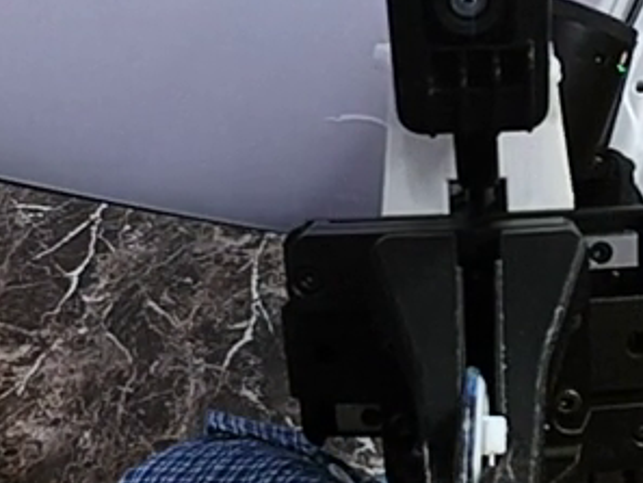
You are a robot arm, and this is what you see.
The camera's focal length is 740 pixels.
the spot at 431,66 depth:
6.5 inches
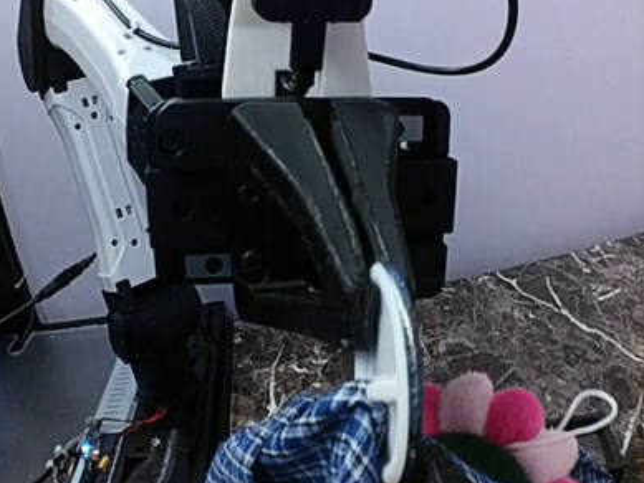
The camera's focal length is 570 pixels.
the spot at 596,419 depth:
17.0 inches
